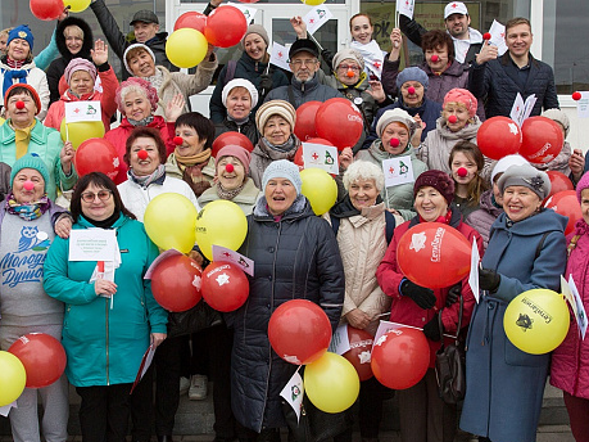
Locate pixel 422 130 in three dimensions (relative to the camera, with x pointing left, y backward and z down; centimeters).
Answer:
(-93, -590, -66)

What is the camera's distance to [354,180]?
4756 millimetres

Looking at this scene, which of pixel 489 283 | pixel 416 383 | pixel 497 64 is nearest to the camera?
pixel 489 283

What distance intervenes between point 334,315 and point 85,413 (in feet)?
5.10

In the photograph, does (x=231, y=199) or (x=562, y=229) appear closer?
(x=562, y=229)

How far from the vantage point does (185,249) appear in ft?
15.0

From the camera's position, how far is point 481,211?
468 centimetres

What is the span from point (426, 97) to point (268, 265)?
7.84ft

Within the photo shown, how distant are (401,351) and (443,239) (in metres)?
0.70

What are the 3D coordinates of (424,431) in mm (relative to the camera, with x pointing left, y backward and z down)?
(-768, -4822, 1248)

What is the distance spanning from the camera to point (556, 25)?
995cm

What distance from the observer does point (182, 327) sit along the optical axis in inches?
187

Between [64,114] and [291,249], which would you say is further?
[64,114]

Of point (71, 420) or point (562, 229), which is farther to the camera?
point (71, 420)

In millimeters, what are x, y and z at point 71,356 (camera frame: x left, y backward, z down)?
(1292, -4615, 782)

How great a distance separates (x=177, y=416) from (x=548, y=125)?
309 cm

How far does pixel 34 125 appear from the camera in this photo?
540 centimetres

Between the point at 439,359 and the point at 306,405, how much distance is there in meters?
0.85

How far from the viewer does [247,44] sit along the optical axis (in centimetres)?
620

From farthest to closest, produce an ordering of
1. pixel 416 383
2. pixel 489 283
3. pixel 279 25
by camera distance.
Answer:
pixel 279 25
pixel 416 383
pixel 489 283

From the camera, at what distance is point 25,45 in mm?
6557

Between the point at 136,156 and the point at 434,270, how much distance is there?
6.48 feet

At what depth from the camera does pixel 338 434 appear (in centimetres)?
497
